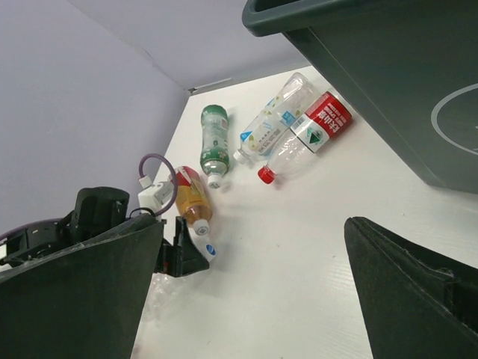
Prompt: Shifting the gripper to the camera's right: is that moving closer to the red-capped bottle at [324, 121]?
Response: yes

Prompt: Which direction of camera yaw, left or right, would bring the bin at [452, 71] closer to the middle of the image?
Response: right

